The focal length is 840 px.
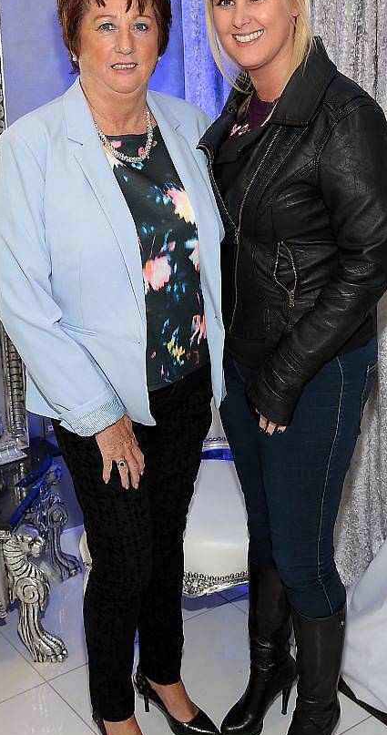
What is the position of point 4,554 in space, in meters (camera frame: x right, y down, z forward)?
(-0.50, 0.49, 2.20)

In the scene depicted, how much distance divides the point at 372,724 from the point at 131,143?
1.46 metres

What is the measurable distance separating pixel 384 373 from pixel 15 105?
1.31m

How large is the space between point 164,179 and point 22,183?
271 millimetres

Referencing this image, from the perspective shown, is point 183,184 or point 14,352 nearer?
point 183,184

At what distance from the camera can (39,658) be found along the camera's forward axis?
2267 mm

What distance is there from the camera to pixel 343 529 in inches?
93.7

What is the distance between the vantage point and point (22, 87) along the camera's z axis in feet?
7.99

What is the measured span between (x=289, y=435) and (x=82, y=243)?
0.53m

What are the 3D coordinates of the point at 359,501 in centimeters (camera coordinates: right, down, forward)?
(46, 37, 230)

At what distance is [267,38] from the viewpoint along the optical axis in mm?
1477

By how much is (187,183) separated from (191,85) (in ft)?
3.96

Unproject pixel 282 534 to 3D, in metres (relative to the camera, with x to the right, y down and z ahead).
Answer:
(0.18, 0.33, 1.67)

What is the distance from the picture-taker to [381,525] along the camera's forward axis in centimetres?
229

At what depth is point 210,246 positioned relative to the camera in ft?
5.19

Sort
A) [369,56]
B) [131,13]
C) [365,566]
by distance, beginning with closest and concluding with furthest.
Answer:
1. [131,13]
2. [369,56]
3. [365,566]

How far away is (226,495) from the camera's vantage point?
7.51ft

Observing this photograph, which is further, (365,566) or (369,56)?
(365,566)

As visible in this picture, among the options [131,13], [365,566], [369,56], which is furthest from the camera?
[365,566]

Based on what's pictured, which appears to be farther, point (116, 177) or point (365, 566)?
point (365, 566)

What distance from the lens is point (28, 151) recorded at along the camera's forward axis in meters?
1.44

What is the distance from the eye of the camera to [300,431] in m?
1.58

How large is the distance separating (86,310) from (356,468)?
3.51 feet
